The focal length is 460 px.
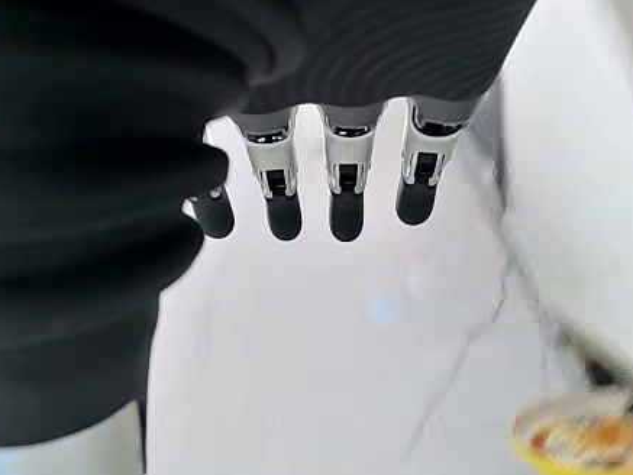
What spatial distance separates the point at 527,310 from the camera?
719 mm

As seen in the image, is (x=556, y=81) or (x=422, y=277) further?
(x=422, y=277)

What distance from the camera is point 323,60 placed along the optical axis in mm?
79

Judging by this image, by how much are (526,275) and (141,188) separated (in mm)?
753

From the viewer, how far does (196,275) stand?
85.1 centimetres

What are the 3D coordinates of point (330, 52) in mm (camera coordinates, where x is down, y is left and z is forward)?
(-30, -2, 77)

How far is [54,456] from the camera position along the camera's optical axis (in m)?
0.065

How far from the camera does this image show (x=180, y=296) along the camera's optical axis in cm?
86.3

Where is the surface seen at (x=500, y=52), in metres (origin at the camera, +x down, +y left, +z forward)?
(-0.035, -0.035, 0.090)

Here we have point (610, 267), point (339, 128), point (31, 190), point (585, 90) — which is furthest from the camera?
point (610, 267)

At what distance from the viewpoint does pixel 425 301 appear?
0.762 meters

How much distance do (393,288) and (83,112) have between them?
74.8 cm

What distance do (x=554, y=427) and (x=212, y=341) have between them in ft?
1.956

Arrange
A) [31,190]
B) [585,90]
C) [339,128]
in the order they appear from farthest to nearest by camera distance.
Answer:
[585,90]
[339,128]
[31,190]

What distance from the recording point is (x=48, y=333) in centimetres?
5.5

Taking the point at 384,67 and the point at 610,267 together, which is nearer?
the point at 384,67

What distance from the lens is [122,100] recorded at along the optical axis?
0.052m

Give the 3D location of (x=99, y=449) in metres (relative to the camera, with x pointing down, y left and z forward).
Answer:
(0.033, 0.033, 0.069)

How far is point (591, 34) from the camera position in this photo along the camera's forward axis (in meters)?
0.230

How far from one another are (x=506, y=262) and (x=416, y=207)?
60.8 cm

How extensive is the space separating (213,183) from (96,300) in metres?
0.025
